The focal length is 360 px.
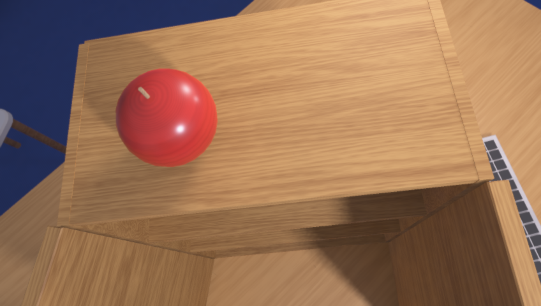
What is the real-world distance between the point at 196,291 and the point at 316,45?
0.446 meters

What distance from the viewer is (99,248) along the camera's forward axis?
12.80 inches

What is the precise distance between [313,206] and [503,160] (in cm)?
43.7

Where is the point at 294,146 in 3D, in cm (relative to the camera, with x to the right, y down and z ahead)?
(1.8, -0.5, 27.3)

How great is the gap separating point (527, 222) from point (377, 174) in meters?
0.494

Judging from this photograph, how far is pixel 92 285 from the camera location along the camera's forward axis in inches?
12.60

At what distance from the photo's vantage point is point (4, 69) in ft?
6.076

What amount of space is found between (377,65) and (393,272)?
0.440 meters

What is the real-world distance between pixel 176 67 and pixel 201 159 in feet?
0.292

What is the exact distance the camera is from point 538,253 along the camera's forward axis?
579mm

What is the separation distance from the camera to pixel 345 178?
260 mm

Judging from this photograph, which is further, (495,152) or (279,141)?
(495,152)

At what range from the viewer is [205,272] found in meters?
0.616

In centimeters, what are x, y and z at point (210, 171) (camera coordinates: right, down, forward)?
(-4.5, 1.4, 27.6)

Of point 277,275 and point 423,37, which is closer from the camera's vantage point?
point 423,37

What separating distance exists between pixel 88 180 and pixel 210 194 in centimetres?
10.1

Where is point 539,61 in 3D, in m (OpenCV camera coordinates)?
(0.520, -0.177, 0.704)

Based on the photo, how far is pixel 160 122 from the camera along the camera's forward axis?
0.744 ft

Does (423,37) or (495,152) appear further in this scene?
(495,152)

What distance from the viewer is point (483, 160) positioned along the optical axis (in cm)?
25.0

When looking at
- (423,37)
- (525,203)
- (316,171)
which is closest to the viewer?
(316,171)

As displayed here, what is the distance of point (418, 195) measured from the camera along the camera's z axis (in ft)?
1.246

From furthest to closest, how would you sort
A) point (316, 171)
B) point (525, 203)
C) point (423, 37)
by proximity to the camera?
point (525, 203)
point (423, 37)
point (316, 171)
